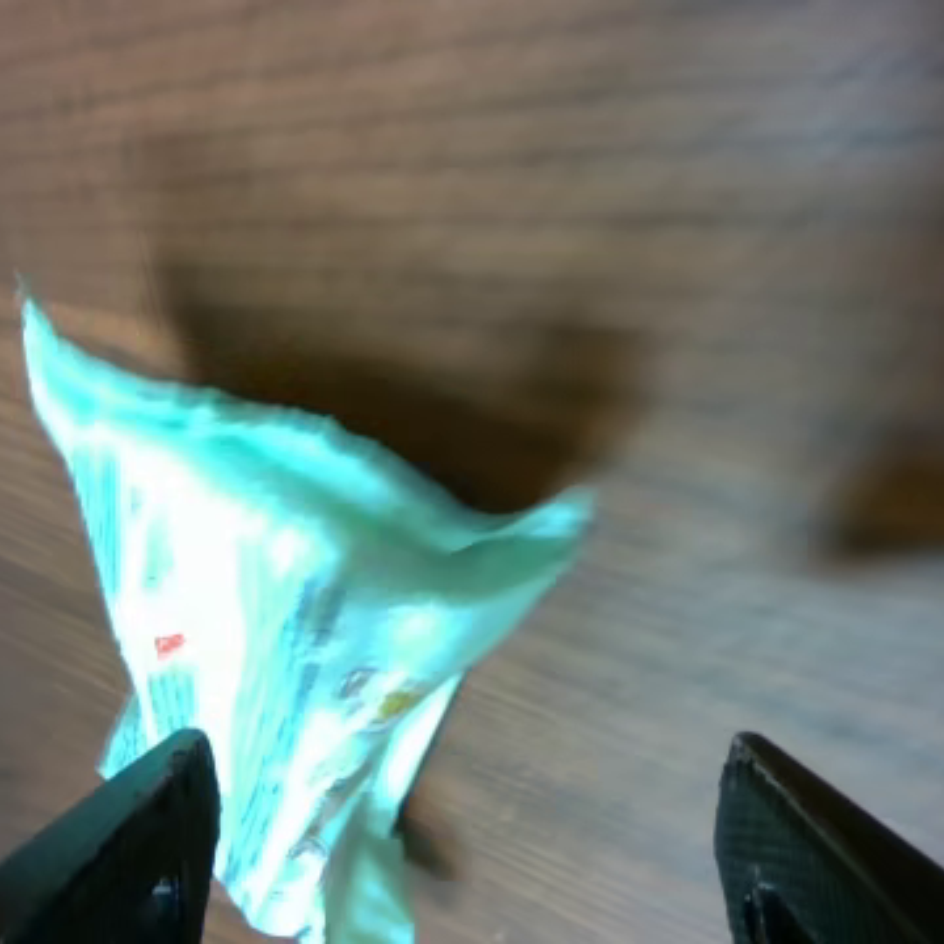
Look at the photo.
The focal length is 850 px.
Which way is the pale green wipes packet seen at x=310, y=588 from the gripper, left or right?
left
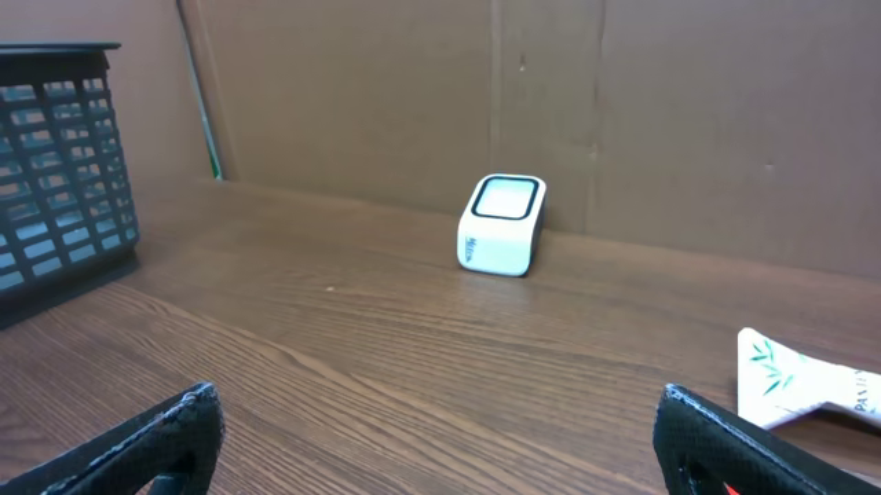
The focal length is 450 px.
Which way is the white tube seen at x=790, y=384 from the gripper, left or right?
right
